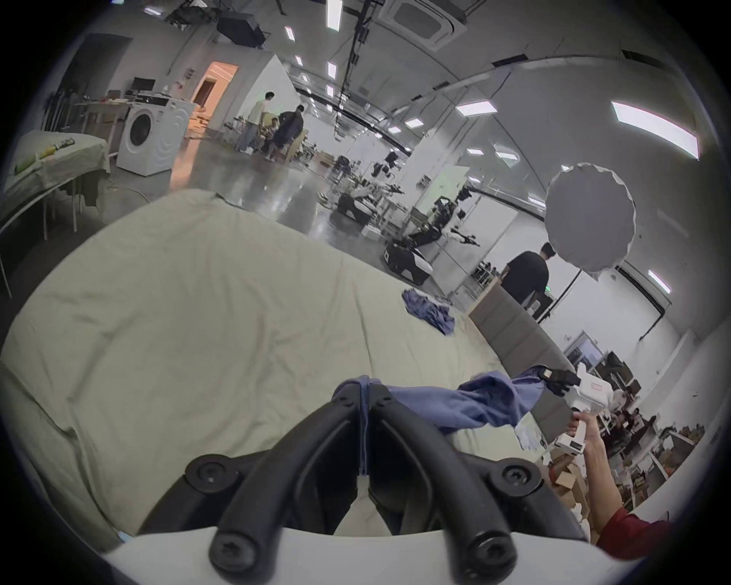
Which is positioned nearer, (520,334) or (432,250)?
(520,334)

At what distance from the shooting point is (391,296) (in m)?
1.02

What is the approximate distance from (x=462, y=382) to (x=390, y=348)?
358 millimetres

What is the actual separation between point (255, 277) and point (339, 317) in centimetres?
27.6

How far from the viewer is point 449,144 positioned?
16.587ft

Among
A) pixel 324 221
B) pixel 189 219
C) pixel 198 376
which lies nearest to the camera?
pixel 198 376

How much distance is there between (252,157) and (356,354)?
5.82m

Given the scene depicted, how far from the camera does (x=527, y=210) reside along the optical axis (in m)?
6.60

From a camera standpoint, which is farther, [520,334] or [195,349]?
[520,334]

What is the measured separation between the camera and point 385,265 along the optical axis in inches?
116.47

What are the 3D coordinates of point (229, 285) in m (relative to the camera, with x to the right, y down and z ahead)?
(-0.346, -0.022, 0.483)

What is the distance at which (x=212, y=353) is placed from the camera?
0.33m

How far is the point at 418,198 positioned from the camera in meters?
5.79

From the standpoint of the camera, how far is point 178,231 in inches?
19.25

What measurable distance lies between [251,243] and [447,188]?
13.590ft

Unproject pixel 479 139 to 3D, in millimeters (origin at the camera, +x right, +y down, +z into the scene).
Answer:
(4063, -5501, 5717)

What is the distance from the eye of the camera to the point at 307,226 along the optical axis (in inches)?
99.27

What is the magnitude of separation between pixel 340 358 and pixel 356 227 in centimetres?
361.1

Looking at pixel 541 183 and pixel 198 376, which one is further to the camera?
pixel 541 183

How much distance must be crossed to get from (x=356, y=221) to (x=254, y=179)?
2089 mm

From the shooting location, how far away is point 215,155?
9.962 feet

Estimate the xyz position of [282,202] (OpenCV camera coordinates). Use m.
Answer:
(-1.182, -1.308, 2.774)

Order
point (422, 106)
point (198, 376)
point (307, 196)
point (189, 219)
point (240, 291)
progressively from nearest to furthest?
point (198, 376)
point (240, 291)
point (189, 219)
point (307, 196)
point (422, 106)
